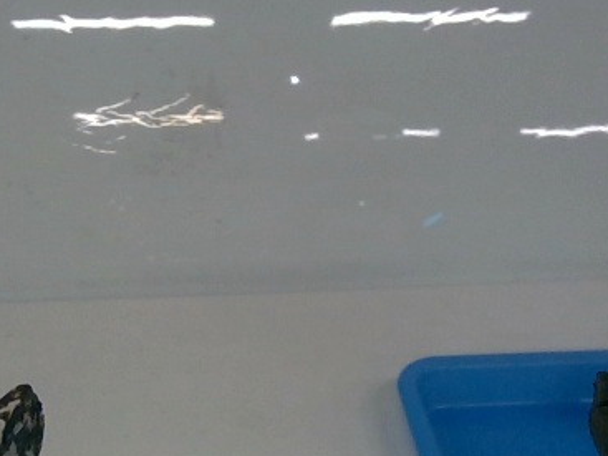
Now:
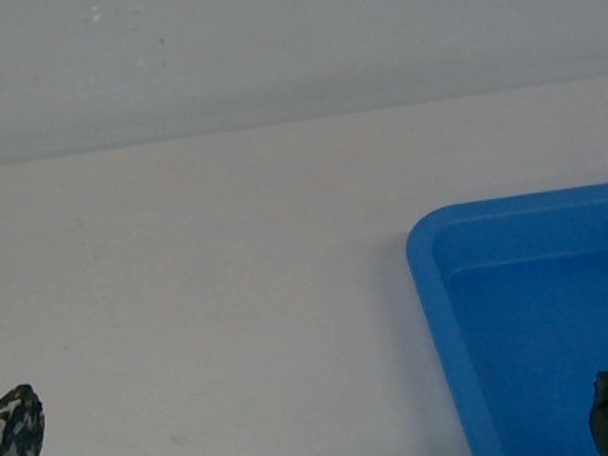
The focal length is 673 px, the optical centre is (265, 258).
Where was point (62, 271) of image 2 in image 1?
[124, 381]
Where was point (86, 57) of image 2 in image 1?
[159, 225]
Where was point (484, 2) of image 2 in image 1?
[463, 217]
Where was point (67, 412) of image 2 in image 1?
out of view
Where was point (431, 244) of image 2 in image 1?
[416, 383]
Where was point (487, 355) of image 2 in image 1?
out of view
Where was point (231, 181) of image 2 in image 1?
[261, 329]
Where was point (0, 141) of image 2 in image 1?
[78, 282]
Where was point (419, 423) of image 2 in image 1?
out of view
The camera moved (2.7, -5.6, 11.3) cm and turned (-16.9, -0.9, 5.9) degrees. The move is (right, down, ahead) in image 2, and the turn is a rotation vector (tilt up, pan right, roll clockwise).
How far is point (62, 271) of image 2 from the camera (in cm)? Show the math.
Match in image 1: (124, 381)
Lens distortion: small
Without the rotation = (124, 381) rotated by (16.9, 0.9, -5.9) degrees = (140, 194)
Parallax in x = 140 - 62 = 78 px
Pixels from centre = 140 - 265 = -125 px
Depth = (focal length * move right - pixels from centre * move ahead) / parallax = (673 * 2.7 - (-125) * 11.3) / 78 = (1817.1 - (-1412.5)) / 78 = 3229.6 / 78 = 41.4 cm
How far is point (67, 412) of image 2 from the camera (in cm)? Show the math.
Match in image 1: out of view, so can't triangulate
Depth by eye: about 33.6 cm
